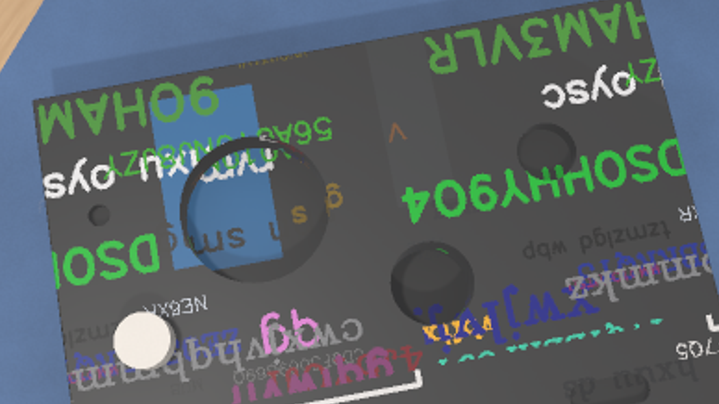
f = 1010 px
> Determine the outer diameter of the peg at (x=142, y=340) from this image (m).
0.015
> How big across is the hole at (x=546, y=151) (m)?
0.017
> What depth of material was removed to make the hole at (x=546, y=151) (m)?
0.007
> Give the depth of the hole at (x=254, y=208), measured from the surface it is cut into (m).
0.013
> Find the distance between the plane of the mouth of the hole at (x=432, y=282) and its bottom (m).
0.016
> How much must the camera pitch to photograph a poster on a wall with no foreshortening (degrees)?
78
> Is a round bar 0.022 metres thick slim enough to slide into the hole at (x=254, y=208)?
Yes.
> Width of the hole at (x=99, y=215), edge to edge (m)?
0.006
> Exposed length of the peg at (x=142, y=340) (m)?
0.009
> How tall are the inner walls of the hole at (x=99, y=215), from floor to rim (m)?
0.003
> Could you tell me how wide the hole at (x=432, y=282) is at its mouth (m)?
0.023
